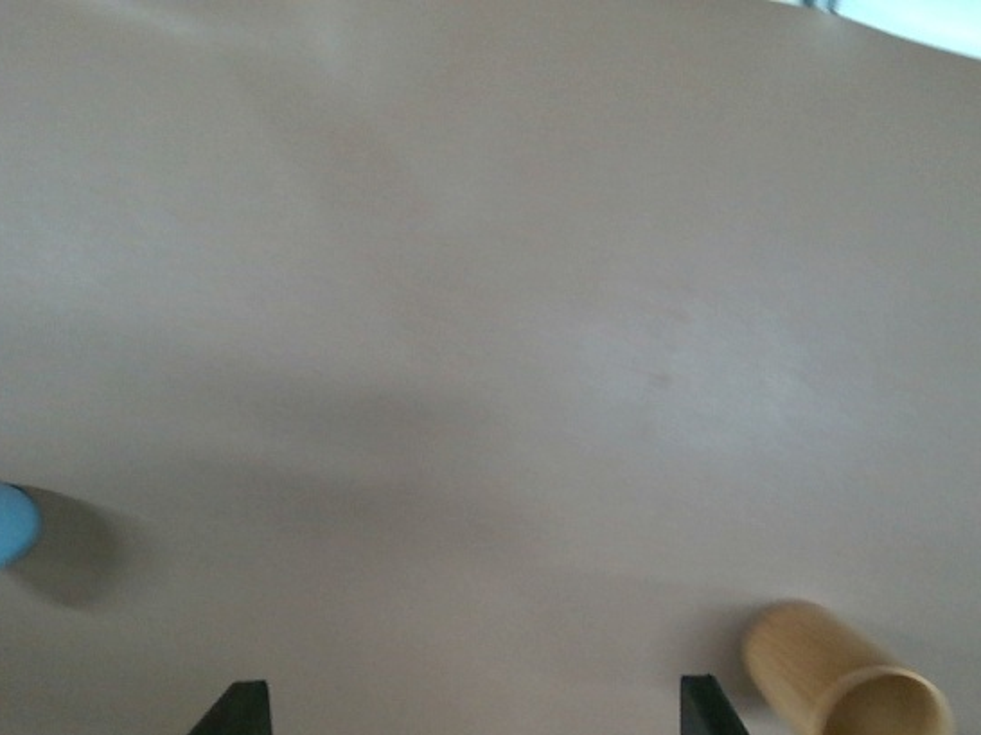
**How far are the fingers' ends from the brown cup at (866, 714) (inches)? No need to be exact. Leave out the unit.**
16

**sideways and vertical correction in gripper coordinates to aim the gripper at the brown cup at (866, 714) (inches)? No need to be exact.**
right by 10, down by 6

